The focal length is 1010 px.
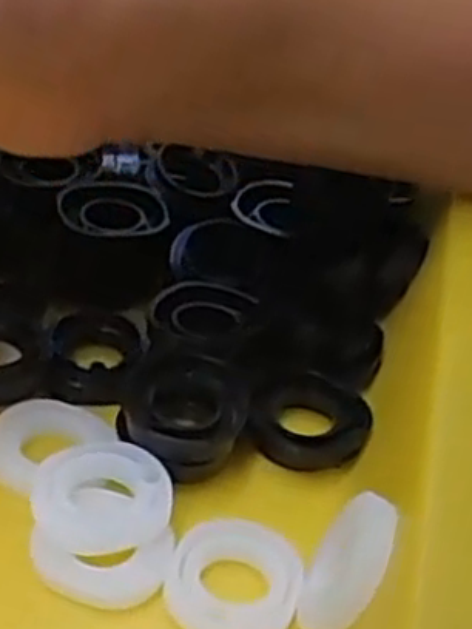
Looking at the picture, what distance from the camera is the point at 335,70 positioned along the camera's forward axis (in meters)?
0.201

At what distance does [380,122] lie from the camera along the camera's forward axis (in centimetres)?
21.7

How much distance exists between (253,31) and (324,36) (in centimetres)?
1.7

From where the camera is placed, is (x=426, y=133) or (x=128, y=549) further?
(x=426, y=133)

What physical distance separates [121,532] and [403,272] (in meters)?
0.101

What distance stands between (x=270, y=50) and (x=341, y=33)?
1.5 centimetres

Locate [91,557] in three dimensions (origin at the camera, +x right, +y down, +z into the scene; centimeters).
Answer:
(-2.6, 4.4, 17.9)

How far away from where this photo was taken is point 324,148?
0.723 feet

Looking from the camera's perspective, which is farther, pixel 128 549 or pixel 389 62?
pixel 389 62

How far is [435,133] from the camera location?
22.4 cm

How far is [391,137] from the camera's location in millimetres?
222

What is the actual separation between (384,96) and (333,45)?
2.0 centimetres

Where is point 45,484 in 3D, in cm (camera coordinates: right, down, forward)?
(-3.6, 3.2, 18.5)

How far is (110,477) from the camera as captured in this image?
0.193 m

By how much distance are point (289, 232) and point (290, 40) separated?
2.69 inches

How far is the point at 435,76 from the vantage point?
214 millimetres

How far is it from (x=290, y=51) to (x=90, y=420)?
0.081m

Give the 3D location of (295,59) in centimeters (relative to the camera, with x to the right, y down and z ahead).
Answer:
(1.0, -4.6, 19.4)

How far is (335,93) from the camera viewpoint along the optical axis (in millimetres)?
207

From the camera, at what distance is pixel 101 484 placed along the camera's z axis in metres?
0.193
